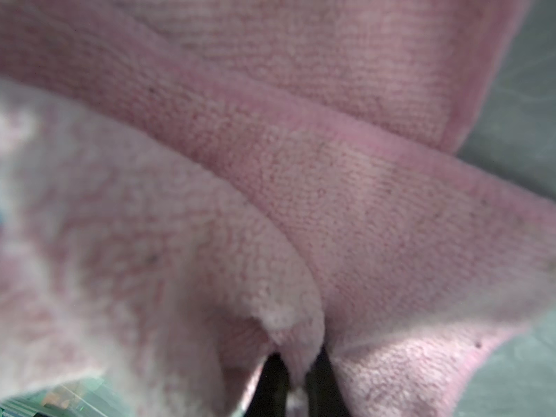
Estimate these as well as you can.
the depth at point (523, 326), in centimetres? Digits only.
7.6
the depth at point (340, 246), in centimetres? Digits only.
7.6
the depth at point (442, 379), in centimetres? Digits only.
9.0
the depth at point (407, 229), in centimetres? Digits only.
7.0
